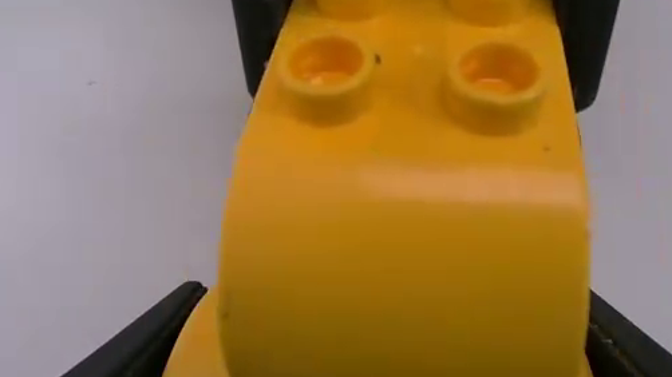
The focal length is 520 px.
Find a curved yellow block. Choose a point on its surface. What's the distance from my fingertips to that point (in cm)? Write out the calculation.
Where the fingertips would meet: at (374, 308), depth ≈ 9.5 cm
Curved yellow block: at (404, 273), depth ≈ 4.5 cm
Forward = object depth − fingertip depth = 4.5 − 9.5 = -5.0 cm
Right of the fingertips ≈ 0.2 cm
Down from the fingertips ≈ -2.1 cm
Total distance = √(forward² + right² + down²) = √((-5.0)² + 0.2² + (-2.1)²) = 5.4 cm
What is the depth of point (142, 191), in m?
0.121
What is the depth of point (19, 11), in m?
0.159
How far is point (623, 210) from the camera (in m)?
0.114
